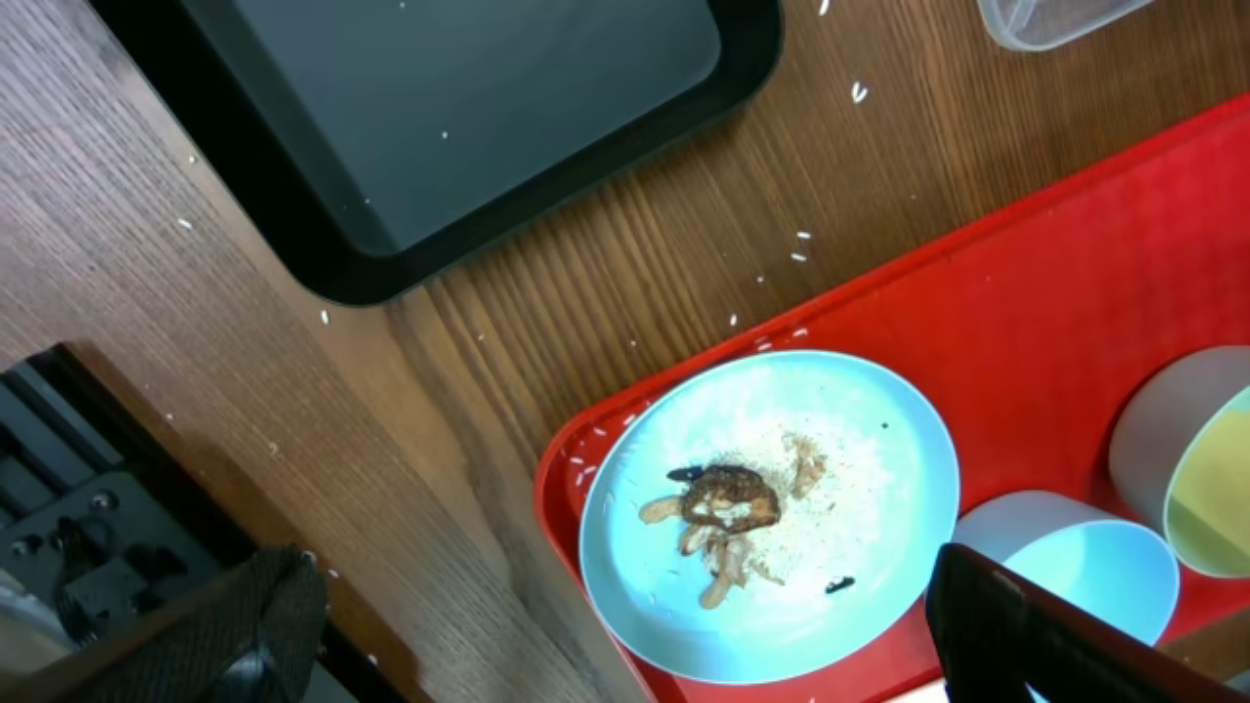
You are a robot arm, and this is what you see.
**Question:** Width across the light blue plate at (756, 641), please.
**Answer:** Maybe 18.3 centimetres.

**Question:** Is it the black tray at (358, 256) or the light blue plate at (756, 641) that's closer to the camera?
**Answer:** The black tray is the nearer one.

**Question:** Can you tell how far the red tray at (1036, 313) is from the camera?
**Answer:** 30.2 centimetres, roughly.

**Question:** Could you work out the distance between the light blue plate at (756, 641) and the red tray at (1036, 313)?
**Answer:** About 21.7 centimetres.

